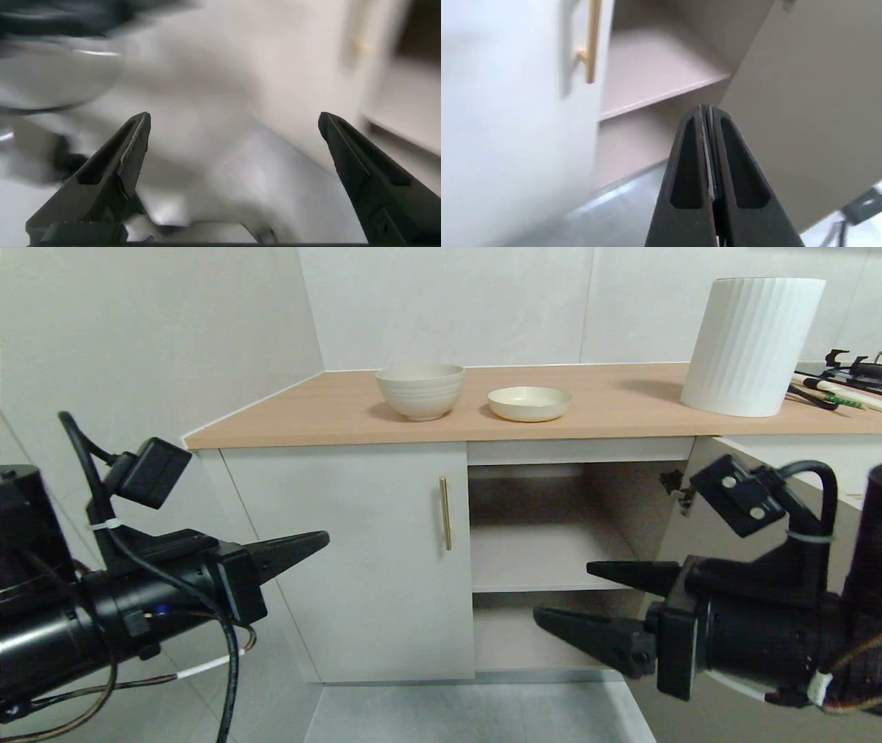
<question>Judging from the image, how far is the door at (871, 81) from pixel (523, 164)? Tell me briefly.</question>
<answer>Looks like 0.617 m.</answer>
<question>Tell me how far into the scene the door at (871, 81) sits, measured from the camera. Tell me briefly.</question>
<answer>That's 0.511 m.</answer>
<question>I want to know how far pixel (590, 148) is from the camera. Tell me briefly.</question>
<answer>It's about 0.594 m away.</answer>
<question>Between pixel (835, 117) and pixel (597, 198), which is nearer the lens? Tell me briefly.</question>
<answer>Pixel (835, 117) is closer.</answer>
<question>how far away is pixel (830, 14) from the camera in this shot
Tell me briefly.</question>
<answer>Roughly 0.538 m.</answer>
<question>Could you estimate how far pixel (523, 164) is from the camera? Tell me briefly.</question>
<answer>About 0.504 m from the camera.</answer>
